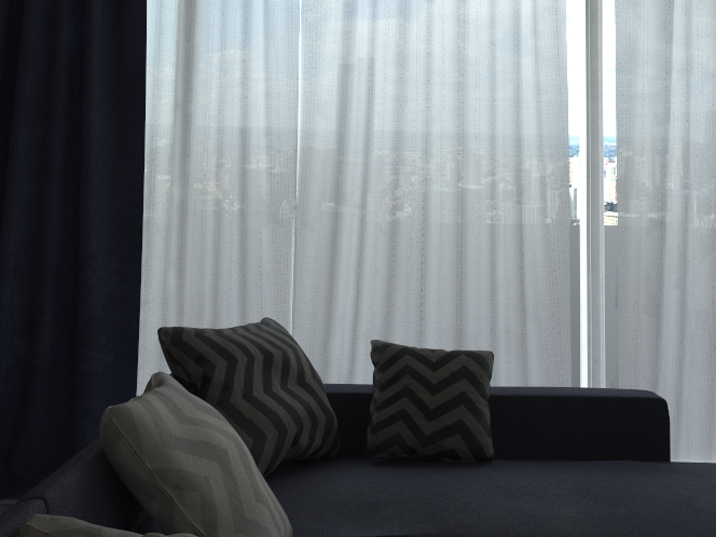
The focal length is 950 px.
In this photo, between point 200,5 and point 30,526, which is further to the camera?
point 200,5

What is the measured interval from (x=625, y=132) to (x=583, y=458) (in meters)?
1.33

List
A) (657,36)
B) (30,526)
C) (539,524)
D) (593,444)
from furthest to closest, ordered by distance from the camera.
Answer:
(657,36)
(593,444)
(539,524)
(30,526)

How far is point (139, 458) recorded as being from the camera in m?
1.82

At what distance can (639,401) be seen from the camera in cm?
322

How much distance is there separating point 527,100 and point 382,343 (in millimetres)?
1281

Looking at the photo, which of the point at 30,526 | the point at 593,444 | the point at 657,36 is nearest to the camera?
the point at 30,526

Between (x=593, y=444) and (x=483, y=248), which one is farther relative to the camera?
(x=483, y=248)

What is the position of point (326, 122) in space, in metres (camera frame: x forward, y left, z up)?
(3.88, 0.13, 0.60)

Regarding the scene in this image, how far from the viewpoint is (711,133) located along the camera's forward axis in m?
3.77

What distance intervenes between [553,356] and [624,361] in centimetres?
28

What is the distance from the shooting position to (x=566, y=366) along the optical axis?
152 inches

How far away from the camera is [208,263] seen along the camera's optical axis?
3878 mm

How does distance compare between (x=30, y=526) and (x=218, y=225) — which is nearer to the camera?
(x=30, y=526)

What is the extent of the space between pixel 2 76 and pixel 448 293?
1988mm

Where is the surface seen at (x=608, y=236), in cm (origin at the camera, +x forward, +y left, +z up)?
(402, -106, 13)

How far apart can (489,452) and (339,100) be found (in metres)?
1.53

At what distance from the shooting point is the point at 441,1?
12.7ft

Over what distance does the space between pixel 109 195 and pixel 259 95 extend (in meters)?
0.71

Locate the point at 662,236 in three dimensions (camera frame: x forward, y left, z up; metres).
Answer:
(3.75, -1.20, 0.12)

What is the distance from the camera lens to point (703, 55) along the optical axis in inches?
150

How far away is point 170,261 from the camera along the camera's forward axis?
12.7 feet

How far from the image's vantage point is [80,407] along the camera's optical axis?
12.5 feet
